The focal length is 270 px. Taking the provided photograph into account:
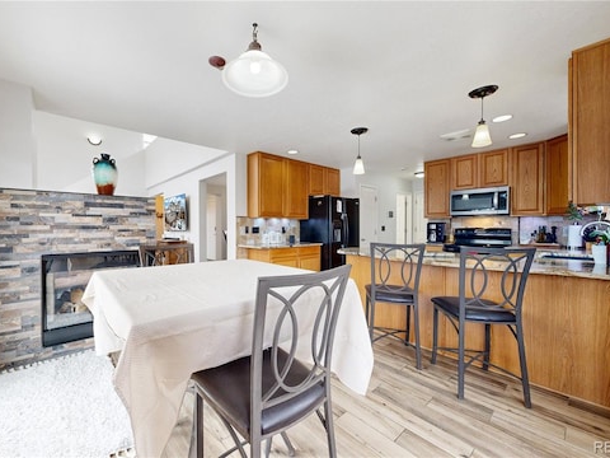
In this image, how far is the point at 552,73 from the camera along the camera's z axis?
7.45 ft

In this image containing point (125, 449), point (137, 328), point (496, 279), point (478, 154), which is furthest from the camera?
point (478, 154)

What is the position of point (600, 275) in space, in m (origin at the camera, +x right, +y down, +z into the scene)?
(1.66, 0.27, 1.82)

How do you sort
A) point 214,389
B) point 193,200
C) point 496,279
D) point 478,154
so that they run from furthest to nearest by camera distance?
point 193,200, point 478,154, point 496,279, point 214,389

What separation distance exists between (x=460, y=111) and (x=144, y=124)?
325 centimetres

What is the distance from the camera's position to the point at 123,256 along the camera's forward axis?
2433mm

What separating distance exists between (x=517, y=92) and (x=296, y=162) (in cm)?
296

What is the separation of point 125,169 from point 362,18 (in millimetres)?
6662

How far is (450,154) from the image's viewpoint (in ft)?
15.3

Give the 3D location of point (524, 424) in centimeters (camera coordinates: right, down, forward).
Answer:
(121, 111, 174)

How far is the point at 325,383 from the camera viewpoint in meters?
1.10

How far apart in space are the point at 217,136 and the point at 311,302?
2784mm

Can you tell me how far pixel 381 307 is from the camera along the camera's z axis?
2960 mm

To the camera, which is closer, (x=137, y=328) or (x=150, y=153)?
(x=137, y=328)

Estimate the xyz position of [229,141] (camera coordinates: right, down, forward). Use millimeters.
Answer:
(-1069, -1182, 3562)

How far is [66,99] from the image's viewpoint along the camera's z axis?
212 cm

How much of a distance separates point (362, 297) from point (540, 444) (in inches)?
71.9

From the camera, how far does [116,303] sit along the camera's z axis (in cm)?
98

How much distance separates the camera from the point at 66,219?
6.86 ft

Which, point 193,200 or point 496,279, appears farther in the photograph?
point 193,200

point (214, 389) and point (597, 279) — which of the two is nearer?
point (214, 389)

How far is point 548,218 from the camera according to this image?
441cm

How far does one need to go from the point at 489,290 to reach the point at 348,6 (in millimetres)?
2193
